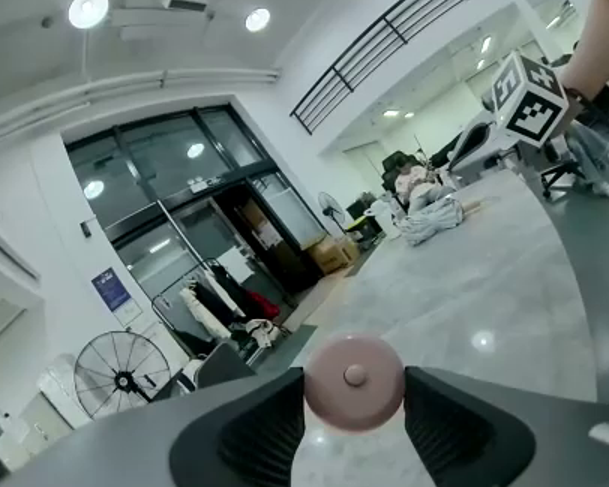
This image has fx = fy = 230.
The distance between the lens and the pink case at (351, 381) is 0.09 metres.
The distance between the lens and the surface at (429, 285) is 0.46 metres.
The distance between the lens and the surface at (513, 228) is 0.38 metres.
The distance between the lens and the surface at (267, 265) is 4.55 metres.
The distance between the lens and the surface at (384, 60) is 3.66 metres.
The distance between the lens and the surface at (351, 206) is 4.87 metres.
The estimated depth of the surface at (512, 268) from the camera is 0.30 metres.
